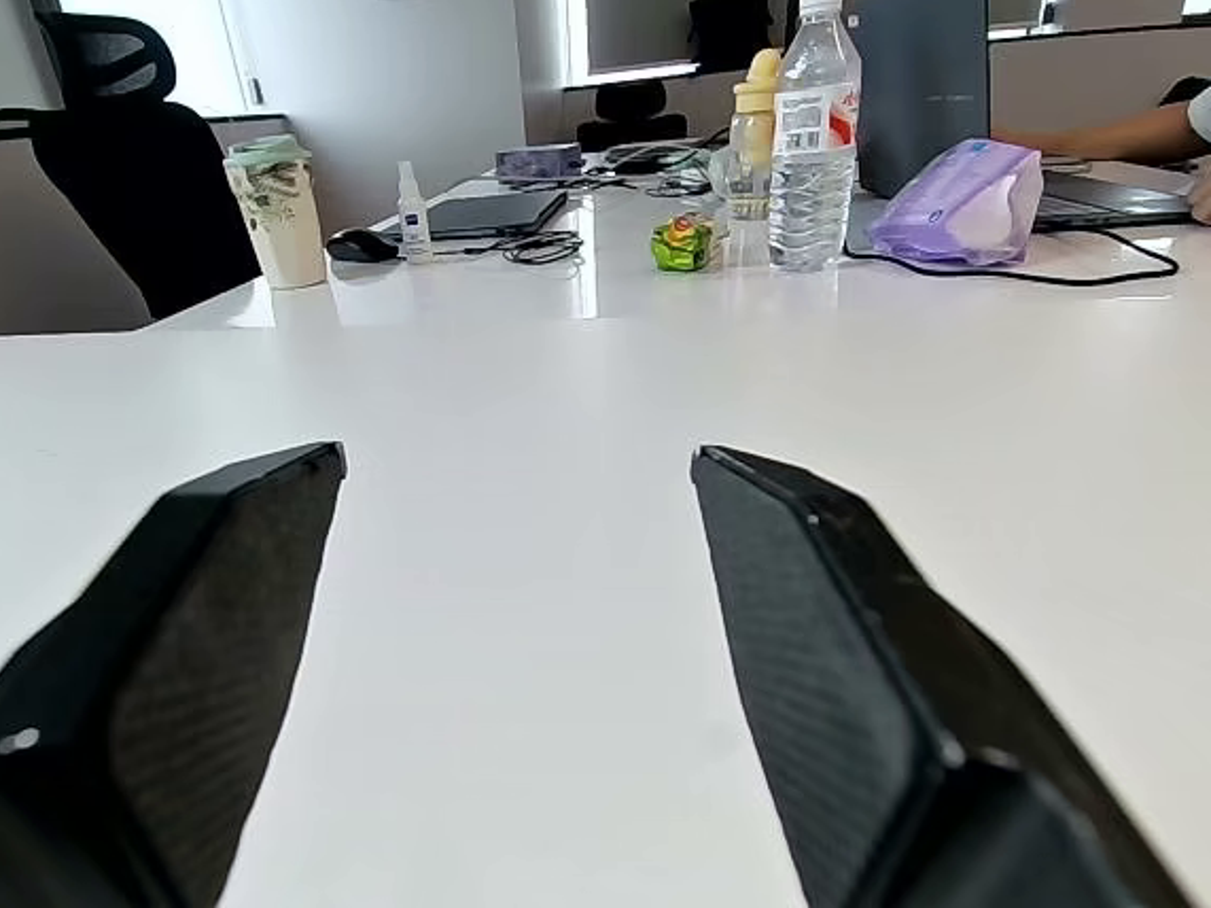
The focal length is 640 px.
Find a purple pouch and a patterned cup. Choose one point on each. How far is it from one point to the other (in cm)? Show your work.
Purple pouch: pixel (951, 206), depth ≈ 53.8 cm
Patterned cup: pixel (281, 208), depth ≈ 69.9 cm
Offset in the image plane ≈ 62.7 cm
Depth offset = 69.9 − 53.8 = 16.1 cm
Straight-line distance = √(offset in the image plane² + depth offset²) = √(62.7² + 16.1²) = 64.7 cm
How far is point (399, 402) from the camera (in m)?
0.44
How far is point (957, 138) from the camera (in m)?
0.61
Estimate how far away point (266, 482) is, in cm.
7.7
